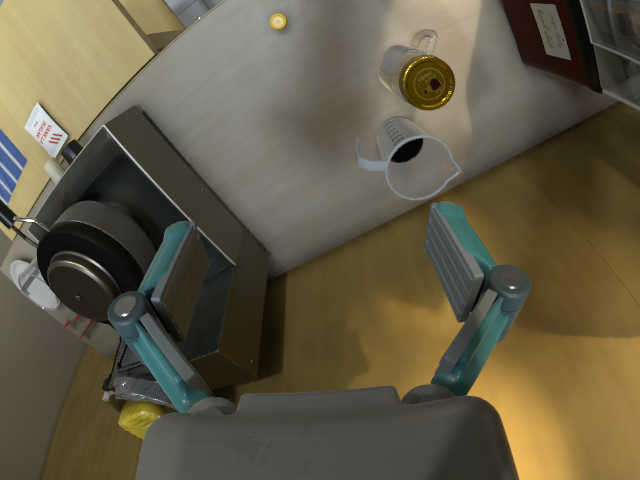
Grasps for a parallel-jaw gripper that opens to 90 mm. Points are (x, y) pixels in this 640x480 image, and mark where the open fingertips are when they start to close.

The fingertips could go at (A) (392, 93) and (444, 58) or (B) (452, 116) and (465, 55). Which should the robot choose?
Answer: A

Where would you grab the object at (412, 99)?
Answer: [[405, 107], [437, 50]]

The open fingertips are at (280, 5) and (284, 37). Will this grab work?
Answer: Yes

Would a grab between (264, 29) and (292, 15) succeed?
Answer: Yes

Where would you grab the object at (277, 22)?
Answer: [[277, 37], [280, 6]]

